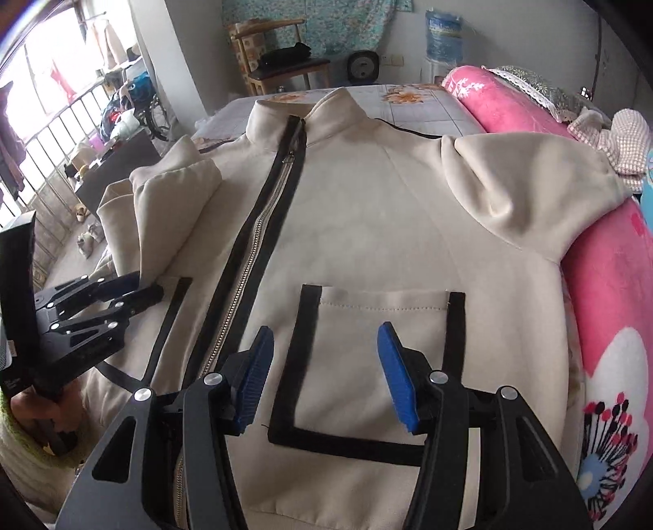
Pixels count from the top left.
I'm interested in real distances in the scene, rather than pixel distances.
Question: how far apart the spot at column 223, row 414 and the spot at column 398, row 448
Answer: Just about 0.119 meters.

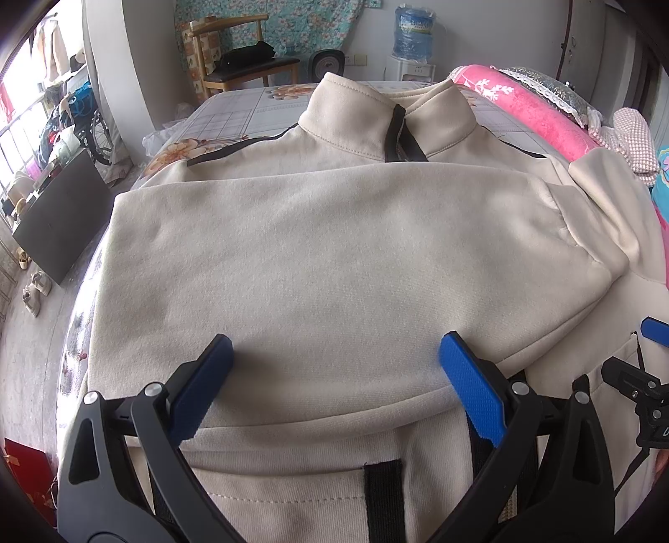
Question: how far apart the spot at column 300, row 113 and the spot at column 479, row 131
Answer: Just about 0.218 meters.

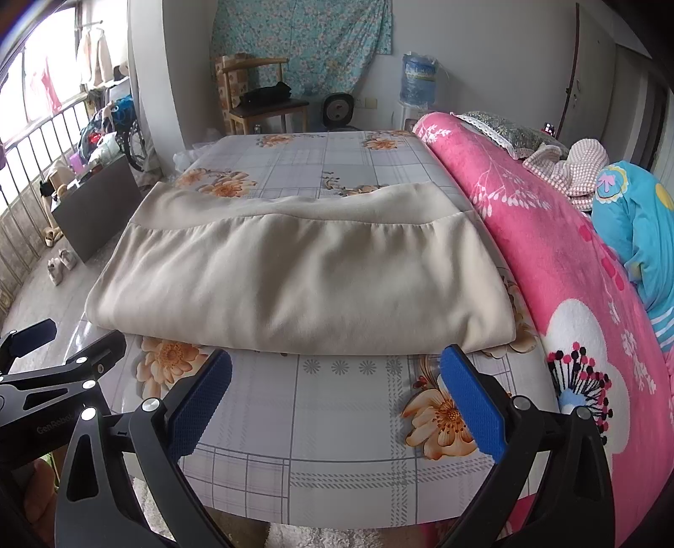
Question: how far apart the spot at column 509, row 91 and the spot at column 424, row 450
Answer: Just about 2.409 meters.

